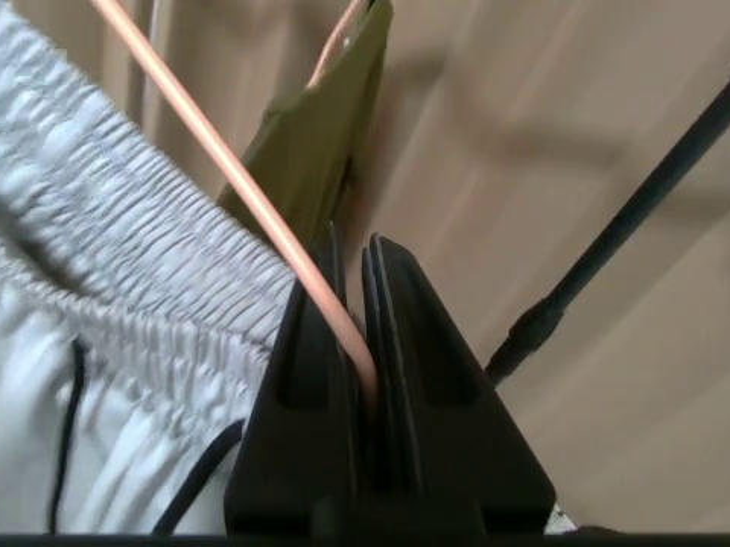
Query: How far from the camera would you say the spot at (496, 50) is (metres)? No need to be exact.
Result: roughly 0.61 m
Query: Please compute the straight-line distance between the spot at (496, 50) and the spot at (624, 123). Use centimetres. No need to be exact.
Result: roughly 18 cm
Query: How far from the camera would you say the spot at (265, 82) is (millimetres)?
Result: roughly 692 mm
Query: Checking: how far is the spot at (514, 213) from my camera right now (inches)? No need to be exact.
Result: roughly 30 in
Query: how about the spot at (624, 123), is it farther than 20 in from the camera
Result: yes
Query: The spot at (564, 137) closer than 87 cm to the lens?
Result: yes
